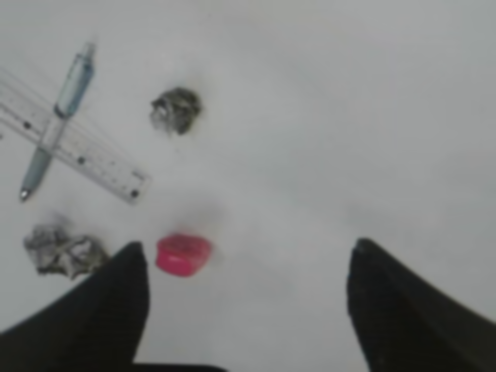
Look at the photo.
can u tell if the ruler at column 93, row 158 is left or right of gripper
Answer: left
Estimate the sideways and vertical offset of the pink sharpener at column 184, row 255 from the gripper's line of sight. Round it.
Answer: 4 cm left / 10 cm down
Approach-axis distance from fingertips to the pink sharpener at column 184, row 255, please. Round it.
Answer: about 14 cm
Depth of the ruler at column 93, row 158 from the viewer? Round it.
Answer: about 32 cm
